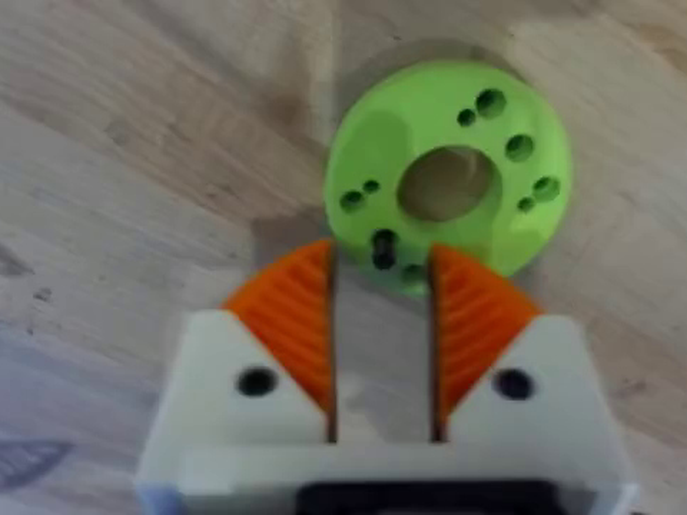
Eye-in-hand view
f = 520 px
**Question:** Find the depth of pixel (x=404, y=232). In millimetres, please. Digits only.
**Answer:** 204

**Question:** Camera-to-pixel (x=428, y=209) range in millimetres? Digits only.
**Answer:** 211

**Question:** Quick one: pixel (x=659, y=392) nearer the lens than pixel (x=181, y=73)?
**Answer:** no

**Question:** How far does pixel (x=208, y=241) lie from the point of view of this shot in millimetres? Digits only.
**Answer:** 218

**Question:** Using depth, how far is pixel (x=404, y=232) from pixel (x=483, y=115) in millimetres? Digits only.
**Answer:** 54

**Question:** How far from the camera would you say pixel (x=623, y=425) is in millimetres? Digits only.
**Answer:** 272

